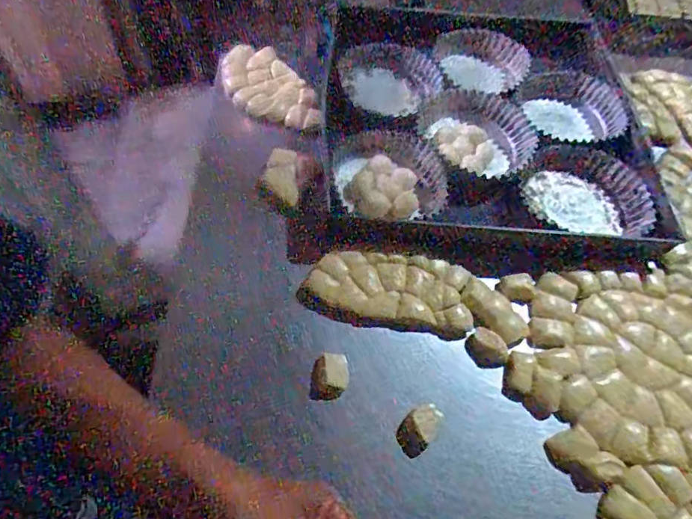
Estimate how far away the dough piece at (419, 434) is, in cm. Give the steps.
Edges: (435, 405), (402, 450)
Real span ≈ 6.2 cm
Span in the image = √((435 - 402)² + (450 - 405)²) = 56 px
Focal length ≈ 470 px
Distance = focal length · real span / span in the image = 470 · 6.2 / 56 = 52.0 cm
